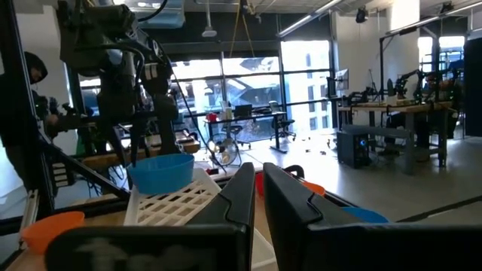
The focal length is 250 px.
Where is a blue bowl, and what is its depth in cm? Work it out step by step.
Location: (161, 173)
Endpoints: (130, 176), (192, 172)
Size in pixels = sqrt((192 - 130)^2 + (176 - 172)^2) = 62 px
Physical size ≈ 10.3 cm
Depth = focal length * physical size / size in pixels = 250 * 10.3 / 62 = 41.5 cm
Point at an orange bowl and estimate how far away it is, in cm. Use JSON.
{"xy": [41, 232], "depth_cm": 56.5}
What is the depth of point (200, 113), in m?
5.00
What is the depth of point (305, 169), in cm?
381.5
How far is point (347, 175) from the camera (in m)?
3.36
